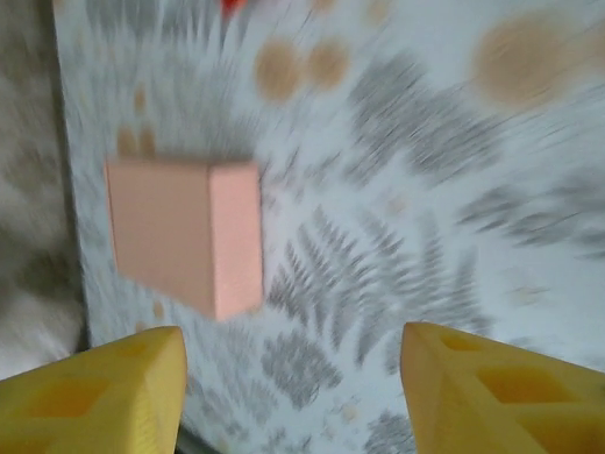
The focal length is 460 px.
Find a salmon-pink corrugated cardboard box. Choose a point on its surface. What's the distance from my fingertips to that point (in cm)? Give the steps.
Where the fingertips would meet: pixel (294, 347), depth ≈ 9.3 cm
Salmon-pink corrugated cardboard box: pixel (185, 218), depth ≈ 31.1 cm
Forward = object depth − fingertip depth = 31.1 − 9.3 = 21.8 cm
Right of the fingertips ≈ -7.1 cm
Down from the fingertips ≈ -0.6 cm
Straight-line distance = √(forward² + right² + down²) = √(21.8² + (-7.1)² + (-0.6)²) = 22.9 cm
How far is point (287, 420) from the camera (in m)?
0.330
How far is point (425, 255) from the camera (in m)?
0.238
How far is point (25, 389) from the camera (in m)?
0.067
